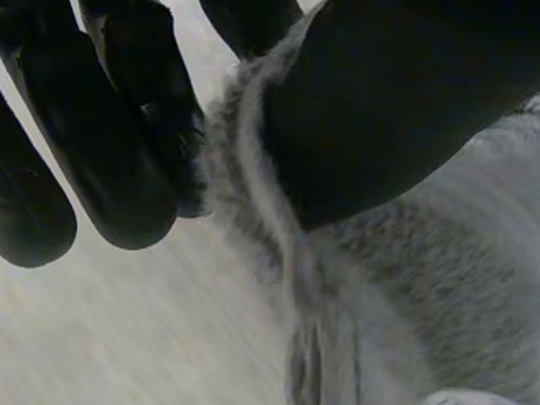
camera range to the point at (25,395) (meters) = 0.600
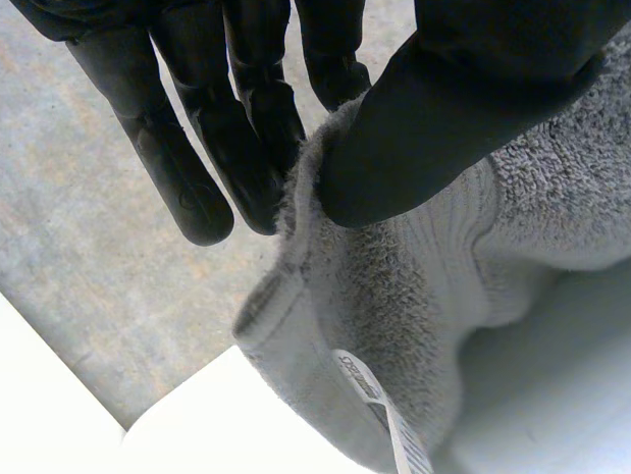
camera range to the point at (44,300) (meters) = 0.637
